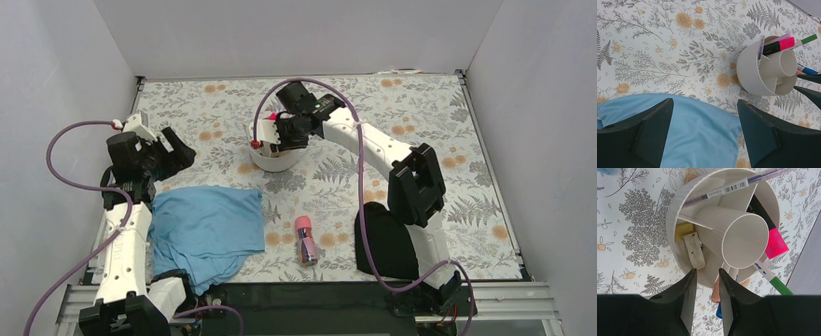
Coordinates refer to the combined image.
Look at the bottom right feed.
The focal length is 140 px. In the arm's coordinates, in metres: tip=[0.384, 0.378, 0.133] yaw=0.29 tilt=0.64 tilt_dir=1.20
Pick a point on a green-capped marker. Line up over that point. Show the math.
Green-capped marker: at (779, 285)
Spot straight below the gripper: (691, 253)
Offset right in the picture: about 0.094 m
Offset up in the picture: about -0.033 m
Picture right, in the arm's axes = (cos(yaw), sin(yaw)) = (cos(0.29), sin(0.29)) = (0.958, 0.286)
Picture up, in the arm's axes = (-sin(yaw), cos(yaw)) = (-0.286, 0.958)
Move = offset right * picture right + offset up * picture up = 0.094 * (0.958, 0.286) + (-0.033) * (-0.286, 0.958) = (0.099, -0.005) m
New position = tip + move = (0.384, 0.378) + (0.099, -0.005) = (0.483, 0.373) m
Length of the move = sqrt(0.099^2 + (-0.005)^2) = 0.099 m
Lined up before the move (within 0.02 m)? 0.099 >= 0.02, so no
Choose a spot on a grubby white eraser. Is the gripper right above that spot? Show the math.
Grubby white eraser: at (694, 250)
Spot straight below the gripper: (691, 253)
Offset right in the picture: about 0.005 m
Offset up in the picture: about 0.003 m
Picture right, in the arm's axes = (cos(yaw), sin(yaw)) = (cos(0.29), sin(0.29)) = (0.958, 0.286)
Picture up, in the arm's axes = (-sin(yaw), cos(yaw)) = (-0.286, 0.958)
Move = offset right * picture right + offset up * picture up = 0.005 * (0.958, 0.286) + 0.003 * (-0.286, 0.958) = (0.004, 0.004) m
New position = tip + move = (0.384, 0.378) + (0.004, 0.004) = (0.388, 0.382) m
Length of the move = sqrt(0.004^2 + 0.004^2) = 0.006 m
Lined up (within 0.02 m)? 0.006 < 0.02, so yes
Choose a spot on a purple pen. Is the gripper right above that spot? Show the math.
Purple pen: at (730, 187)
Spot straight below the gripper: (691, 253)
Offset right in the picture: about 0.038 m
Offset up in the picture: about 0.085 m
Picture right, in the arm's axes = (cos(yaw), sin(yaw)) = (cos(0.29), sin(0.29)) = (0.958, 0.286)
Picture up, in the arm's axes = (-sin(yaw), cos(yaw)) = (-0.286, 0.958)
Move = offset right * picture right + offset up * picture up = 0.038 * (0.958, 0.286) + 0.085 * (-0.286, 0.958) = (0.012, 0.092) m
New position = tip + move = (0.384, 0.378) + (0.012, 0.092) = (0.396, 0.470) m
Length of the move = sqrt(0.012^2 + 0.092^2) = 0.093 m
Lined up (within 0.02 m)? 0.093 >= 0.02, so no
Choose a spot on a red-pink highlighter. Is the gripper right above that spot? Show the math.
Red-pink highlighter: at (775, 243)
Spot straight below the gripper: (691, 253)
Offset right in the picture: about 0.087 m
Offset up in the picture: about 0.023 m
Picture right, in the arm's axes = (cos(yaw), sin(yaw)) = (cos(0.29), sin(0.29)) = (0.958, 0.286)
Picture up, in the arm's axes = (-sin(yaw), cos(yaw)) = (-0.286, 0.958)
Move = offset right * picture right + offset up * picture up = 0.087 * (0.958, 0.286) + 0.023 * (-0.286, 0.958) = (0.077, 0.047) m
New position = tip + move = (0.384, 0.378) + (0.077, 0.047) = (0.461, 0.425) m
Length of the move = sqrt(0.077^2 + 0.047^2) = 0.090 m
Lined up (within 0.02 m)? 0.090 >= 0.02, so no
